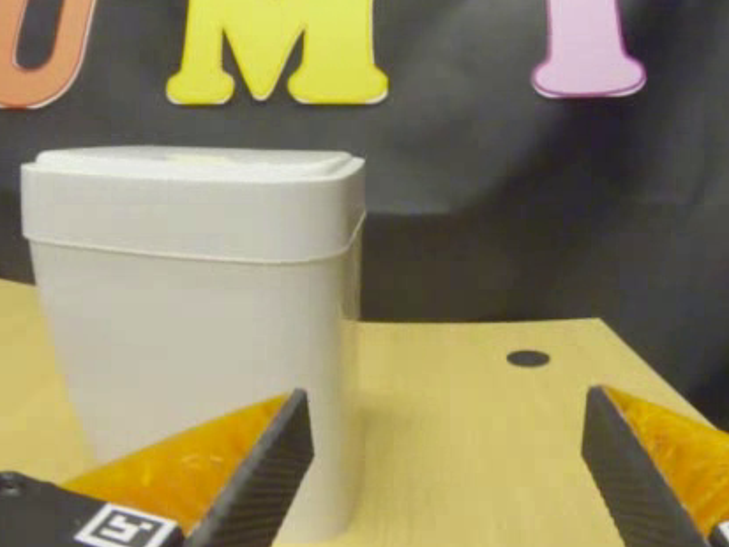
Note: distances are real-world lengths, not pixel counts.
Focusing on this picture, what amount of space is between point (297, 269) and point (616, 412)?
0.176m

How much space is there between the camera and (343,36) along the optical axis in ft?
2.432

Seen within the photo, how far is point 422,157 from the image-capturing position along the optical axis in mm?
767

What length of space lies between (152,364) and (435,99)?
59.6 centimetres

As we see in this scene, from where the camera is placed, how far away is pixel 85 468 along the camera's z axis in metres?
0.414

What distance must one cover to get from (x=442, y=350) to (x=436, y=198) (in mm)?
241

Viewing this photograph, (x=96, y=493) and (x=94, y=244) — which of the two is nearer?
(x=96, y=493)

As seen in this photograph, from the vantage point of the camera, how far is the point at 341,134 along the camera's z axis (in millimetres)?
782

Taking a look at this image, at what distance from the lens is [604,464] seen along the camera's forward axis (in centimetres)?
13.7

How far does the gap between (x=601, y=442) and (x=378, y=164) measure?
0.679 m

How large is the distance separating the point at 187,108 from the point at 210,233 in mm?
623

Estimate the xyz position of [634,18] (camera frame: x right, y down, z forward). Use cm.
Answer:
(37.5, -39.5, 64.5)

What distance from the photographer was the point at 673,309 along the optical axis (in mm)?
768

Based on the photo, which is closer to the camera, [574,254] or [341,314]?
[341,314]

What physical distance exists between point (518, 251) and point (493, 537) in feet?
1.691

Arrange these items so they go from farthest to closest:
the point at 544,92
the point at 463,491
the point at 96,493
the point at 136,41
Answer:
the point at 136,41
the point at 544,92
the point at 463,491
the point at 96,493

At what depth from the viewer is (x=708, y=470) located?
0.337 feet

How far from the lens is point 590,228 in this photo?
0.759 m

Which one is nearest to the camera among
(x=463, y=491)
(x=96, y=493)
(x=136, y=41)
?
(x=96, y=493)

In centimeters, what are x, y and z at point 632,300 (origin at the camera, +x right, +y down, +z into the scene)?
(39.4, 6.1, 77.8)

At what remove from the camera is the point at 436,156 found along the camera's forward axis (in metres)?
0.762

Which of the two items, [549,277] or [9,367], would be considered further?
[549,277]

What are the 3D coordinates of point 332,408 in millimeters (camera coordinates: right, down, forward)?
(-20, 89, 317)
